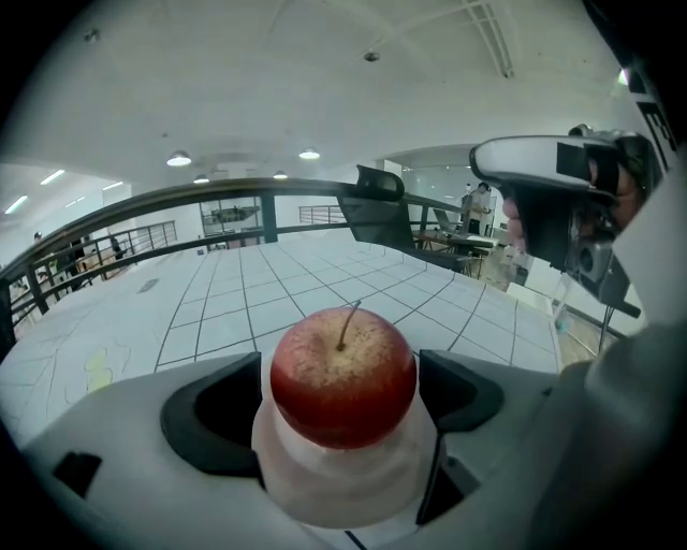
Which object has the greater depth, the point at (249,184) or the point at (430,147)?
The point at (430,147)
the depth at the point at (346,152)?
3824 mm
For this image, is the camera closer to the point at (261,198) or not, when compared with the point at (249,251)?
No
